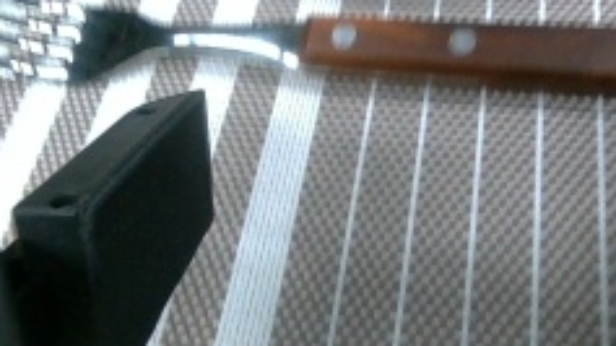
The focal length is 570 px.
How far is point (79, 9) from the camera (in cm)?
15.4
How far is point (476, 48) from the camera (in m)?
0.122
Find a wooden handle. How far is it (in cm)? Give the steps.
Pixel: (591, 61)
Edge pixels: (530, 86), (533, 26)
Apparent size = √((533 - 530)² + (86 - 26)²) = 60 px
Actual size ≈ 1.3 cm
Distance = focal length × actual size / apparent size = 570 × 1.3 / 60 = 12.3 cm
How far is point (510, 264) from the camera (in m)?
0.111
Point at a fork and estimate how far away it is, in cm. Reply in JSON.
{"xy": [61, 40], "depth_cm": 15.2}
